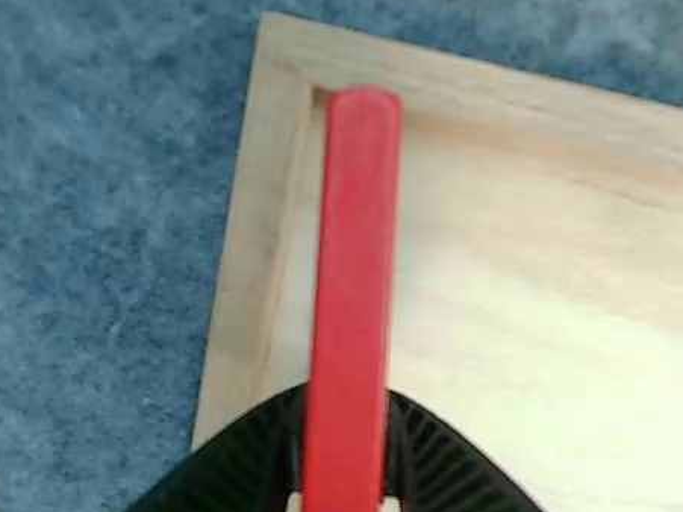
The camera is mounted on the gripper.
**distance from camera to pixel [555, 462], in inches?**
Its depth is about 5.3 in.

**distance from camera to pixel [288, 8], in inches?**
Its depth is about 4.8 in.

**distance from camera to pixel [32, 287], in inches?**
Its depth is about 5.6 in.

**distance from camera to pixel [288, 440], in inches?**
Its depth is about 4.2 in.

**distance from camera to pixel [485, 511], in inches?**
Its depth is about 3.5 in.

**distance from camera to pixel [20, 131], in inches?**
Its depth is about 5.3 in.

